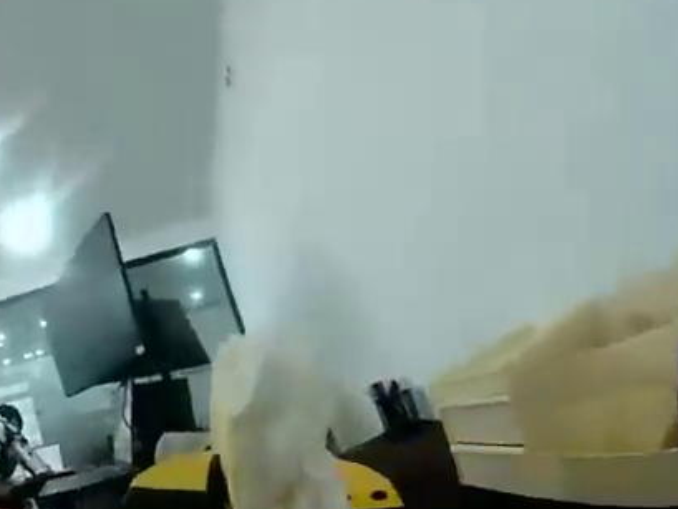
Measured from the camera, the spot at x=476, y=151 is 51.7 cm away.
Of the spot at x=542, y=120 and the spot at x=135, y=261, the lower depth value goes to the spot at x=542, y=120.
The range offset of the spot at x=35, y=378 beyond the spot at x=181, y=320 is 42.3 cm.
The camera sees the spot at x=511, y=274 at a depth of 51.0 cm.
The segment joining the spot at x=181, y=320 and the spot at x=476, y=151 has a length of 134.7 cm.
